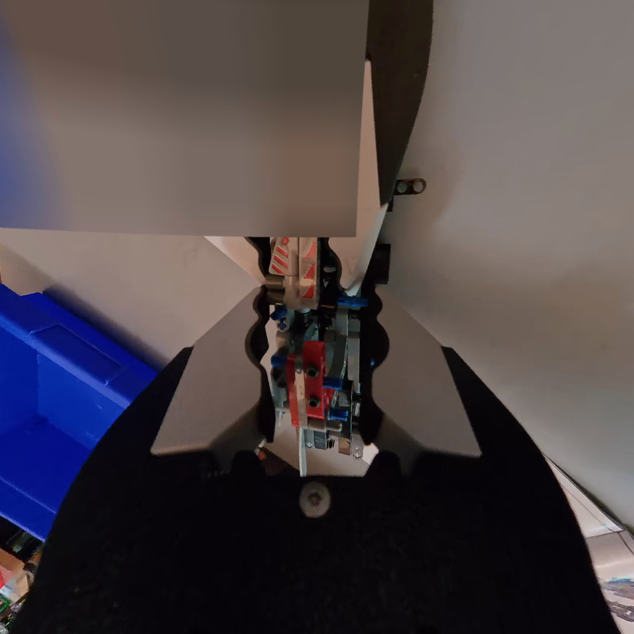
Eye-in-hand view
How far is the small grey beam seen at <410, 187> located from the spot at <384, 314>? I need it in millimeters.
85mm.

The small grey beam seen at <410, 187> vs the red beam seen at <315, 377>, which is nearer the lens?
The red beam.

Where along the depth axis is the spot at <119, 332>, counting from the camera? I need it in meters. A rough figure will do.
0.28m.

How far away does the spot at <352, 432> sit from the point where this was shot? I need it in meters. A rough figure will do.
0.16m.

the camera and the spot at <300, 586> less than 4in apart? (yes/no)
Yes.

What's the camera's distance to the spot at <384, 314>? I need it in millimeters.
110mm.

